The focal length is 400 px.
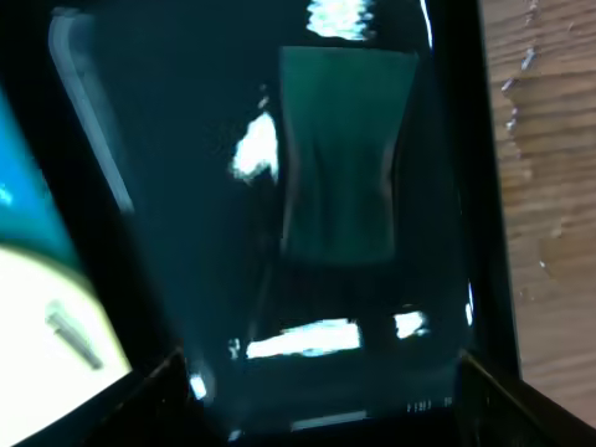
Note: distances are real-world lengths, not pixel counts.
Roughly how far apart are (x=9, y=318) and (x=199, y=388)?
117 mm

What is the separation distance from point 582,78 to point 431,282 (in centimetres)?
12.2

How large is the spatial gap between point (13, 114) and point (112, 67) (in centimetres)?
4.7

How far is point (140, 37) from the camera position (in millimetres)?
187

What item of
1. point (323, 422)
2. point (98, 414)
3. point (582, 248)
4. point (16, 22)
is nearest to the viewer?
point (98, 414)

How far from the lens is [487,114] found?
0.603ft

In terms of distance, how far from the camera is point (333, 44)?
18.1cm

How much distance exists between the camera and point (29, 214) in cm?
22.1

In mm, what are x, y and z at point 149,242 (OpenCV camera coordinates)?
(-79, 10, 220)

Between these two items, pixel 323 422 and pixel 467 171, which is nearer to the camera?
pixel 467 171

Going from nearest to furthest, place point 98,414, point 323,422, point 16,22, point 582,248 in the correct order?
point 98,414
point 16,22
point 582,248
point 323,422

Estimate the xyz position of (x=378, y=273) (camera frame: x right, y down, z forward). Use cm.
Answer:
(4.3, 2.7, 21.5)

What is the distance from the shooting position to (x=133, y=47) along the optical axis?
189 mm

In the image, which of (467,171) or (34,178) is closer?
(467,171)

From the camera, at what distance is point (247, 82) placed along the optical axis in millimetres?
190

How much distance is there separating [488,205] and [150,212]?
0.567 feet

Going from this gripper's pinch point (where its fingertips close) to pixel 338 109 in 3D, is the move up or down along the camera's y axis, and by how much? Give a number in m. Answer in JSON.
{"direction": "up", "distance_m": 0.082}

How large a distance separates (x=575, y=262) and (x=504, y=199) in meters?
0.055

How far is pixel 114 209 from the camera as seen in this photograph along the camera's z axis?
0.211 m

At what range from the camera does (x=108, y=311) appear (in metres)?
0.202

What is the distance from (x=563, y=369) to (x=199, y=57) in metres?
0.263

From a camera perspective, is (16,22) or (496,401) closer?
(496,401)

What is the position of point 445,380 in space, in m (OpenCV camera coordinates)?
(0.087, 0.092, 0.232)

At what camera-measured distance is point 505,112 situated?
18.7 centimetres

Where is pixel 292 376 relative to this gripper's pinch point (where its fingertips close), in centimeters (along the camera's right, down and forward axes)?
(-0.8, 5.7, 14.5)

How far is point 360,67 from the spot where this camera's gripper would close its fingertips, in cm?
12.1

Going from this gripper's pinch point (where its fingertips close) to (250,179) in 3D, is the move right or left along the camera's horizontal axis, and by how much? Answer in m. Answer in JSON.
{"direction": "left", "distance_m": 0.029}
